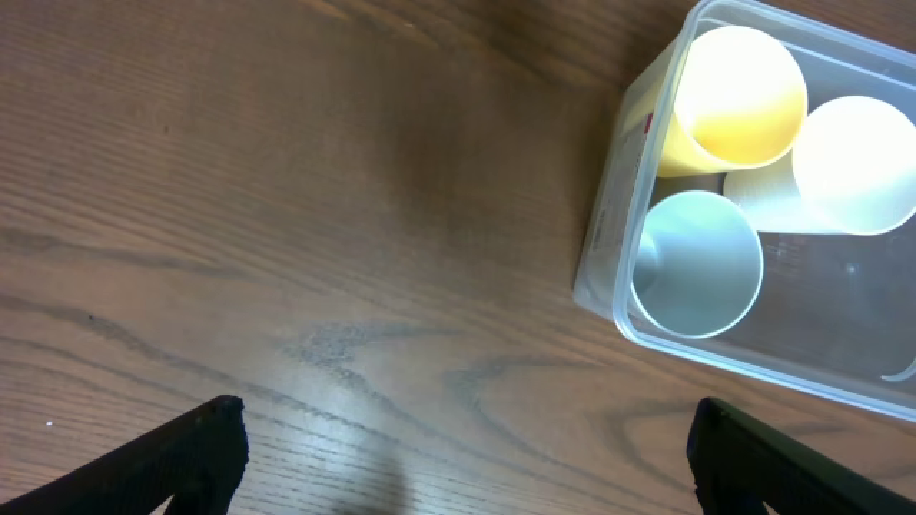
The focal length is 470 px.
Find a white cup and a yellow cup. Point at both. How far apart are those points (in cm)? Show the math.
White cup: pixel (837, 188), depth ≈ 25.2 cm
Yellow cup: pixel (742, 92), depth ≈ 26.5 cm
Difference across the image ≈ 7.3 cm
Depth difference = 26.5 - 25.2 = 1.3 cm
Total distance = sqrt(difference across the image^2 + depth difference^2) = sqrt(7.3^2 + 1.3^2) = 7.4 cm
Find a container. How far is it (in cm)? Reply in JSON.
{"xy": [822, 341], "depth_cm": 34.2}
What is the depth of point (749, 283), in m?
0.246
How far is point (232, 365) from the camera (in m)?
0.298
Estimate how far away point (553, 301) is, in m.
0.322
